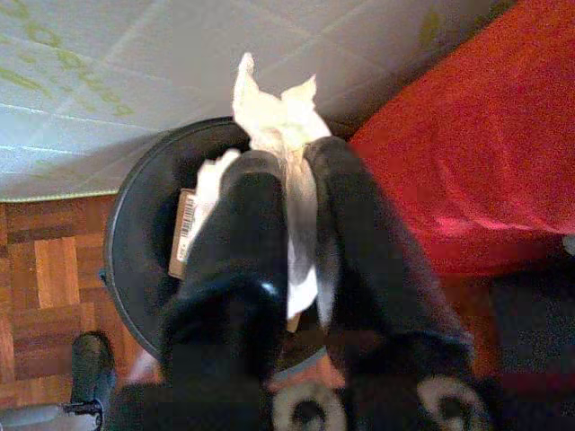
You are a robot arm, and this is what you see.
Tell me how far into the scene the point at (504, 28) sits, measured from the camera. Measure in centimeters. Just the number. 19.8
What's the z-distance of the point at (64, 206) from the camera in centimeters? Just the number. 67.6
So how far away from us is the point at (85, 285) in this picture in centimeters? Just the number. 66.5
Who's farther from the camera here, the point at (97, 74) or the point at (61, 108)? point at (61, 108)
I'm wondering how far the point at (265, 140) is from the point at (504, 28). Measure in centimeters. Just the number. 17.5
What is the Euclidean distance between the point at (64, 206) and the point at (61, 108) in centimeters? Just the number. 43.4
